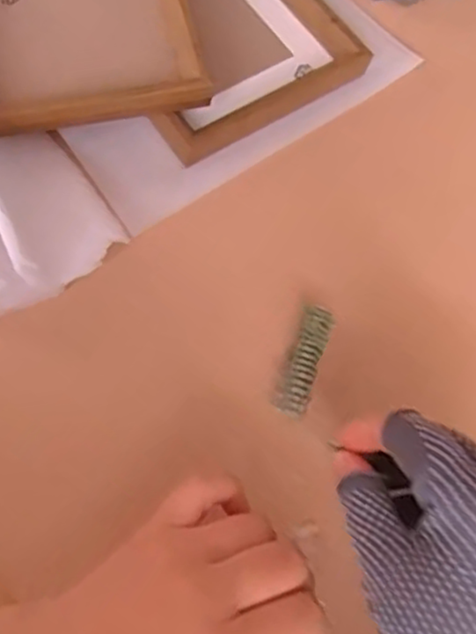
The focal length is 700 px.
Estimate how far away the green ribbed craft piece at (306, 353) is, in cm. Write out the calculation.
Edge pixels: (319, 304), (286, 413)
Real size ≈ 6.2 cm
Size in pixels = sqrt((319 - 286)^2 + (413 - 304)^2) = 114 px
Distance = focal length * real size / size in pixels = 700 * 6.2 / 114 = 38.1 cm
